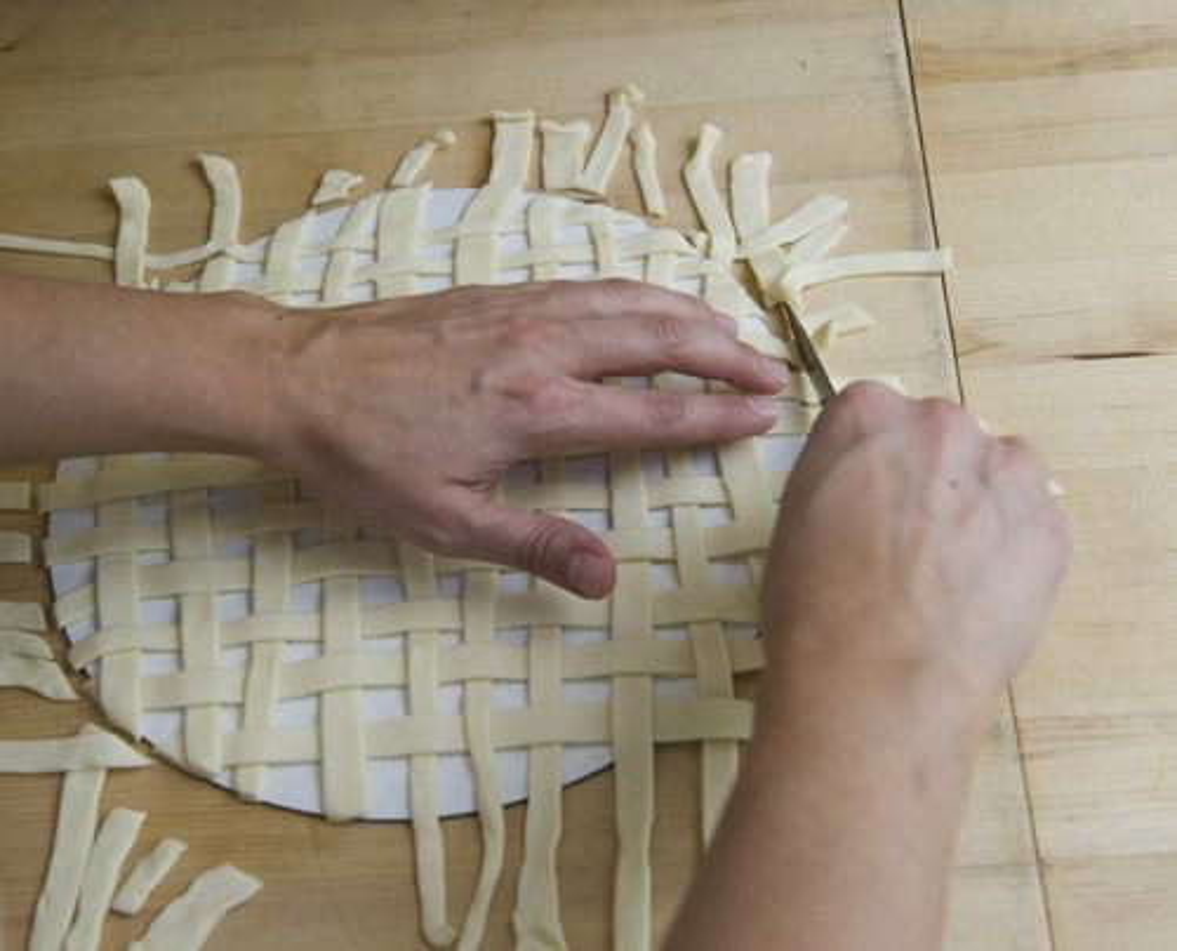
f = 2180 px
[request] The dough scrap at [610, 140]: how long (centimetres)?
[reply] 3.9 cm.
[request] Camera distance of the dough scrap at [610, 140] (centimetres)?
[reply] About 72.4 cm.
